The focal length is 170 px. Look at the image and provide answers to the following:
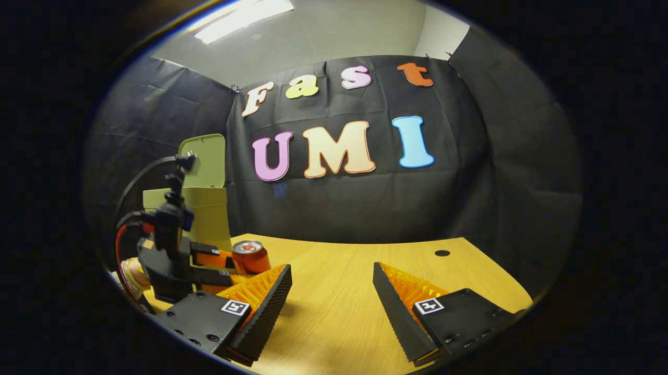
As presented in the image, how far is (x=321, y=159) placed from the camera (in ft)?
2.775

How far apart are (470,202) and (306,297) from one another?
0.842 metres

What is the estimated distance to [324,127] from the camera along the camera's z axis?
0.844 meters

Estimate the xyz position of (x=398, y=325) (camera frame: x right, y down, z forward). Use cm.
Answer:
(4.0, 8.0, 6.9)

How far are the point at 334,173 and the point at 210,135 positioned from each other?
0.594m

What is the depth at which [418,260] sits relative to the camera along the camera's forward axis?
0.460 meters

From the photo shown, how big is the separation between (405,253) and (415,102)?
2.842ft

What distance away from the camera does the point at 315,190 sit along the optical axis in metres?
0.860

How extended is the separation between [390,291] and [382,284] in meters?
0.021

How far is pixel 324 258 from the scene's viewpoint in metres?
0.566

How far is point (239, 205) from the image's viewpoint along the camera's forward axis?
1044 mm

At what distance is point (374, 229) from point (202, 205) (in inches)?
27.51

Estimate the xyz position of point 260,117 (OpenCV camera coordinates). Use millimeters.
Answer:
(-487, -694, 987)

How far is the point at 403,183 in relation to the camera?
0.730 m

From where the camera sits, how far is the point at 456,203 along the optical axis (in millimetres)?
656

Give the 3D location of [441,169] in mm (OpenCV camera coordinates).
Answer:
(526, -190, 670)

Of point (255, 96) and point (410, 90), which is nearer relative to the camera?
point (410, 90)

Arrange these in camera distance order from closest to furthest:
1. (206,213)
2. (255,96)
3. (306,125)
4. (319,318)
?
(319,318) → (206,213) → (306,125) → (255,96)

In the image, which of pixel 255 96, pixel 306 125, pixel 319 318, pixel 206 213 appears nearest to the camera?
pixel 319 318

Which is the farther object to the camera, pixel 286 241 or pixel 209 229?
pixel 286 241

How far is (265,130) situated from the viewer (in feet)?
3.166

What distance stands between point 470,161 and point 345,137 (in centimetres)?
67.3

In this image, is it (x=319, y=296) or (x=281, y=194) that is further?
(x=281, y=194)
